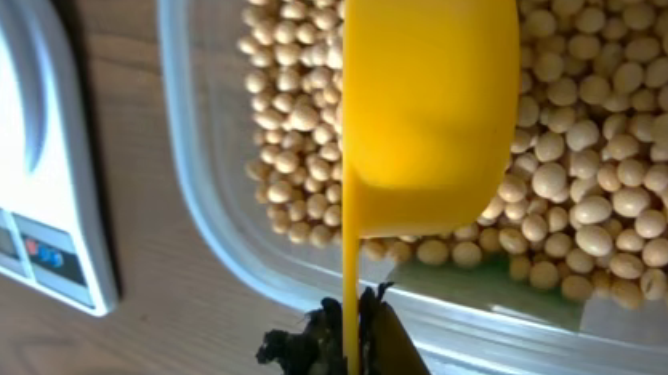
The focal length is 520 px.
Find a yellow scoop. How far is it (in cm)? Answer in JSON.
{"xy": [430, 42], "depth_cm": 9.1}
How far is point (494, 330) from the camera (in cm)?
12.0
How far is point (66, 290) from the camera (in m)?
0.327
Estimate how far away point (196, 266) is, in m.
0.279
